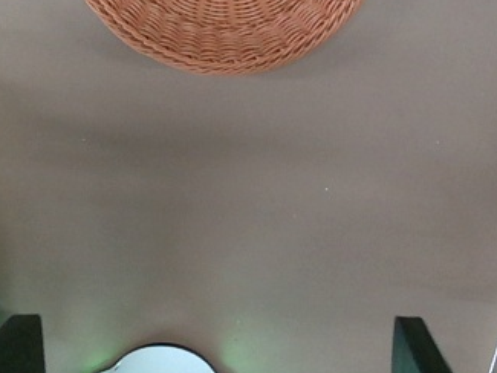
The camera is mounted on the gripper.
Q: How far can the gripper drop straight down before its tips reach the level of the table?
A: The tips are 47.1 centimeters up.
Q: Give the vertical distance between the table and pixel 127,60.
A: Its height is 0.0 centimeters.
